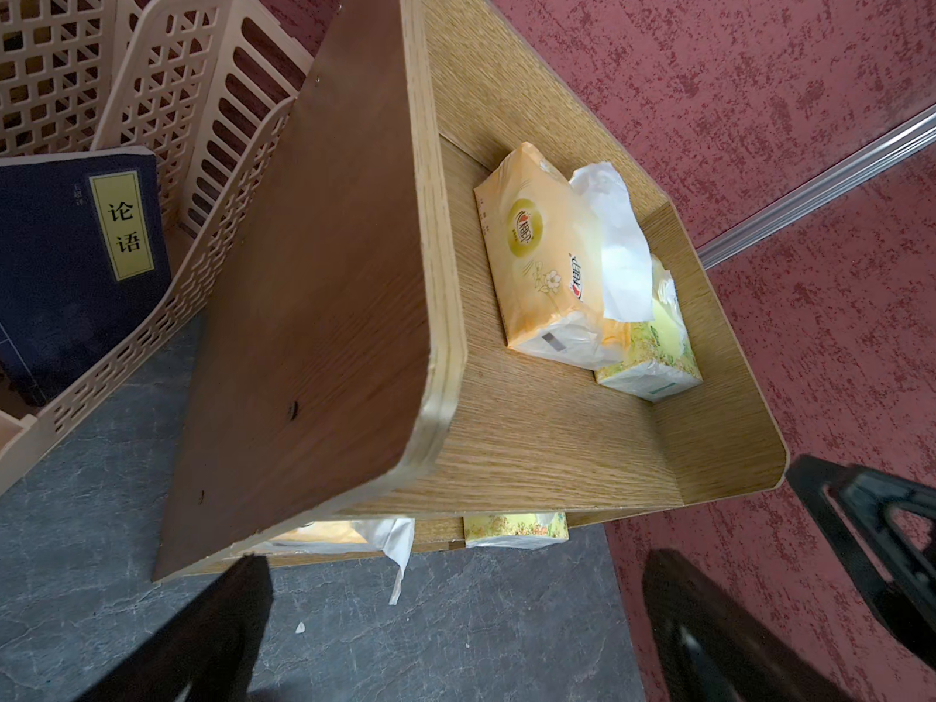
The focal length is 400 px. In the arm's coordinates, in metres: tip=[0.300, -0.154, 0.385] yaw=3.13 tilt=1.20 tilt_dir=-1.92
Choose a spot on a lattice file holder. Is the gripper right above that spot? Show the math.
Lattice file holder: pixel (207, 79)
Going straight down, the gripper lands at: (169, 621)
Gap right in the picture ≈ -0.131 m, ignoring height (the point only appears right of the landing spot because of the viewpoint)
Gap up in the picture ≈ 0.350 m
Picture right, in the arm's axes = (cos(yaw), sin(yaw)) = (cos(3.13), sin(3.13)) = (-1.000, 0.012)
Picture up, in the arm's axes = (-sin(yaw), cos(yaw)) = (-0.012, -1.000)
Move = gap right × picture right + gap up × picture up = -0.131 × (-1.000, 0.012) + 0.350 × (-0.012, -1.000) = (0.127, -0.352) m
Target = tip + move = (0.300, -0.154) + (0.127, -0.352) = (0.427, -0.506) m
Distance to move = √(0.127² + (-0.352)²) = 0.374 m
Lined up (within 0.02 m)? 0.374 ≥ 0.02, so no
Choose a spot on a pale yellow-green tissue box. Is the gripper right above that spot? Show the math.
Pale yellow-green tissue box: pixel (495, 530)
Going straight down, the gripper lands at: (169, 621)
Gap right in the picture ≈ 0.173 m
Gap up in the picture ≈ 0.055 m
Picture right, in the arm's axes = (cos(yaw), sin(yaw)) = (cos(3.13), sin(3.13)) = (-1.000, 0.012)
Picture up, in the arm's axes = (-sin(yaw), cos(yaw)) = (-0.012, -1.000)
Move = gap right × picture right + gap up × picture up = 0.173 × (-1.000, 0.012) + 0.055 × (-0.012, -1.000) = (-0.174, -0.053) m
Target = tip + move = (0.300, -0.154) + (-0.174, -0.053) = (0.126, -0.207) m
Distance to move = √((-0.174)² + (-0.053)²) = 0.182 m
Lined up (within 0.02 m)? 0.182 ≥ 0.02, so no
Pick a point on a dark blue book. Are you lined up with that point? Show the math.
Dark blue book: pixel (39, 232)
Going straight down, the gripper lands at: (169, 621)
Gap right in the picture ≈ -0.173 m
Gap up in the picture ≈ 0.206 m
Picture right, in the arm's axes = (cos(yaw), sin(yaw)) = (cos(3.13), sin(3.13)) = (-1.000, 0.012)
Picture up, in the arm's axes = (-sin(yaw), cos(yaw)) = (-0.012, -1.000)
Move = gap right × picture right + gap up × picture up = -0.173 × (-1.000, 0.012) + 0.206 × (-0.012, -1.000) = (0.171, -0.208) m
Target = tip + move = (0.300, -0.154) + (0.171, -0.208) = (0.471, -0.362) m
Distance to move = √(0.171² + (-0.208)²) = 0.269 m
Lined up (within 0.02 m)? 0.269 ≥ 0.02, so no
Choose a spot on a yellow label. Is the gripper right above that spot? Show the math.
Yellow label: pixel (117, 198)
Going straight down, the gripper lands at: (169, 621)
Gap right in the picture ≈ -0.147 m
Gap up in the picture ≈ 0.248 m
Picture right, in the arm's axes = (cos(yaw), sin(yaw)) = (cos(3.13), sin(3.13)) = (-1.000, 0.012)
Picture up, in the arm's axes = (-sin(yaw), cos(yaw)) = (-0.012, -1.000)
Move = gap right × picture right + gap up × picture up = -0.147 × (-1.000, 0.012) + 0.248 × (-0.012, -1.000) = (0.144, -0.250) m
Target = tip + move = (0.300, -0.154) + (0.144, -0.250) = (0.444, -0.404) m
Distance to move = √(0.144² + (-0.250)²) = 0.289 m
Lined up (within 0.02 m)? 0.289 ≥ 0.02, so no
